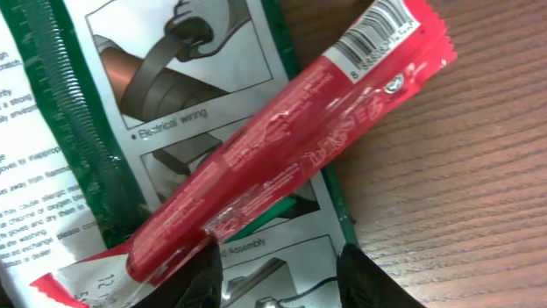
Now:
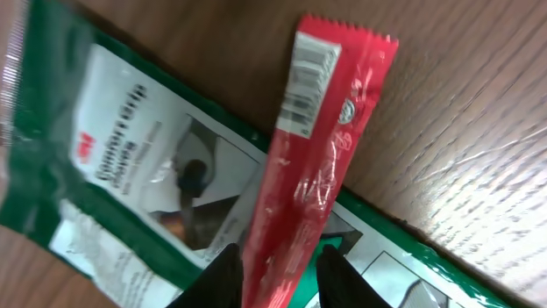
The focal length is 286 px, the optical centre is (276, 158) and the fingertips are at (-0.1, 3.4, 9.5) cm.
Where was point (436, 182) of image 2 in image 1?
[400, 204]
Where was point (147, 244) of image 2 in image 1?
[57, 66]
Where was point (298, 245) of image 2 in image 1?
[272, 187]
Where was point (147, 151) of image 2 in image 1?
out of view
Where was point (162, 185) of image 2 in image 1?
[142, 14]
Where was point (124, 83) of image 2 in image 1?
out of view
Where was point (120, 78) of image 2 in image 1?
out of view
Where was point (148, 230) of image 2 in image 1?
[74, 50]
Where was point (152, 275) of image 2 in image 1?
[32, 107]
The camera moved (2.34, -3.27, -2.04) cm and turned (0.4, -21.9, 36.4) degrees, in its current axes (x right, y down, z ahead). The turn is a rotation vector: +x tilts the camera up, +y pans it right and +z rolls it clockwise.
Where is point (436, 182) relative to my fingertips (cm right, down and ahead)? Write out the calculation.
Same point in image 1: (400, 204)
Lens distortion: small
With the camera's turn undone = (400, 204) rotated by (-0.4, 21.9, -36.4) degrees = (563, 71)
Parallax in x = 563 - 436 = 127 px
Pixels from centre = 563 - 276 = 287 px
Depth = (focal length · move right - pixels from centre · move ahead) / parallax = (286 · 2.34 - 287 · (-2.04)) / 127 = (669.24 - (-585.48)) / 127 = 1254.72 / 127 = 9.9 cm
Right of the camera = (x - centre x) · depth / focal length = (436 - 276) · 9.9 / 286 = 5.5 cm
Down from the camera = (y - centre y) · depth / focal length = (182 - 158) · 9.9 / 286 = 0.8 cm
Offset = (right, down, depth) - fingertips = (5.5, 0.8, 9.9) - (-0.1, 3.4, 9.5) = (5.6, -2.6, 0.4) cm
Between the fingers? no
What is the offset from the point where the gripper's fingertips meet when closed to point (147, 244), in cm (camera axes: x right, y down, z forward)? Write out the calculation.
Same point in image 1: (57, 66)
Lens distortion: small
With the camera's turn undone = (57, 66) rotated by (-0.4, 21.9, -36.4) degrees = (183, 175)
Parallax in y = 175 - 244 = -69 px
Pixels from centre = 175 - 158 = 17 px
Depth = (focal length · move down - pixels from centre · move ahead) / parallax = (286 · (-3.27) - 17 · (-2.04)) / (-69) = (-935.22 - (-34.68)) / (-69) = -900.54 / (-69) = 13.1 cm
Right of the camera = (x - centre x) · depth / focal length = (147 - 276) · 13.1 / 286 = -5.9 cm
Down from the camera = (y - centre y) · depth / focal length = (244 - 158) · 13.1 / 286 = 3.9 cm
Offset = (right, down, depth) - fingertips = (-5.9, 3.9, 13.1) - (-0.1, 3.4, 9.5) = (-5.8, 0.5, 3.6) cm
Between the fingers? no
